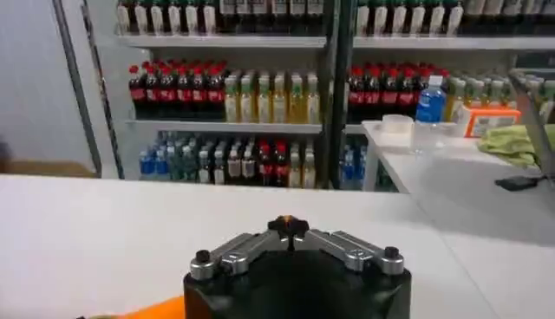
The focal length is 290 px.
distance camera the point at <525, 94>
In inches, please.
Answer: Approximately 19 in
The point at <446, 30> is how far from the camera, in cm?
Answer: Approximately 116 cm
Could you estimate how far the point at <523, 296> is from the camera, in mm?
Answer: Approximately 343 mm
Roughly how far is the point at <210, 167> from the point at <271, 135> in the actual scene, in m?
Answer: Approximately 0.35 m
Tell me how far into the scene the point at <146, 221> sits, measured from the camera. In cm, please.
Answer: Approximately 48 cm
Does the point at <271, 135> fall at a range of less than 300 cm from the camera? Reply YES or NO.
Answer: YES
